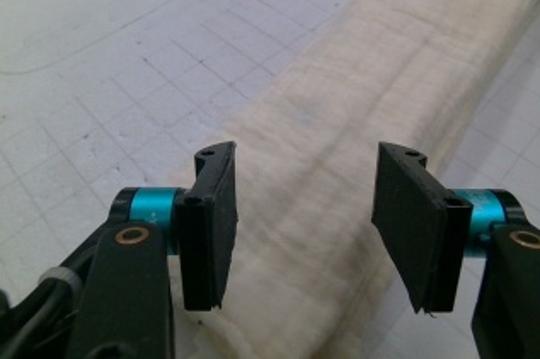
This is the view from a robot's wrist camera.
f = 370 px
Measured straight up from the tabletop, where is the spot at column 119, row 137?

0.000 m

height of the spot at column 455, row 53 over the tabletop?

0.022 m

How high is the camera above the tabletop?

0.131 m

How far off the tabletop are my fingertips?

0.033 m

